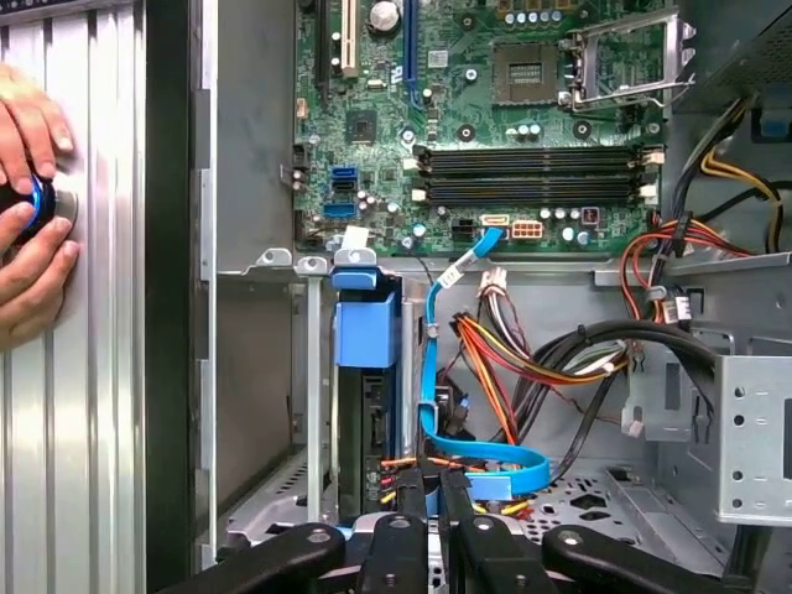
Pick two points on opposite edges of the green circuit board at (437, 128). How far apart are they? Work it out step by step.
Actual size ≈ 24.5 cm
Edge pixels: (295, 128), (662, 128)
Apparent size = 662 − 295 = 367 px
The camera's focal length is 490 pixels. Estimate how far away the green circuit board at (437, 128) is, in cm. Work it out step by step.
Distance from the camera = focal length × actual size / apparent size = 490 × 24.5 / 367 = 32.7 cm
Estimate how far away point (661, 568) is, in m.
0.098
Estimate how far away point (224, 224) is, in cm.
26.0
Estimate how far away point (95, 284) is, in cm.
39.0
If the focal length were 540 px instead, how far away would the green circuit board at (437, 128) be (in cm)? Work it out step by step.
Distance from the camera = focal length × actual size / apparent size = 540 × 24.5 / 367 = 36.0 cm
